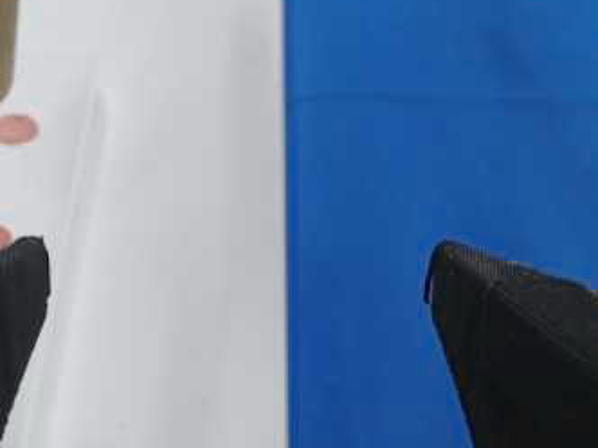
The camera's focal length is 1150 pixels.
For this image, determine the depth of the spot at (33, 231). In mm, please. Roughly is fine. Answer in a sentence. It's roughly 419 millimeters from the lens.
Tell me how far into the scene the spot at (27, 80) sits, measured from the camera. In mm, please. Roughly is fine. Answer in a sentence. The spot at (27, 80) sits about 478 millimeters away.
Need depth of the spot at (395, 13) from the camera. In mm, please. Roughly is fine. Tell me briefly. Roughly 567 millimeters.
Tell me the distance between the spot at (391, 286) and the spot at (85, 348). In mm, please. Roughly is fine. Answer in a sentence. The distance is about 119 millimeters.
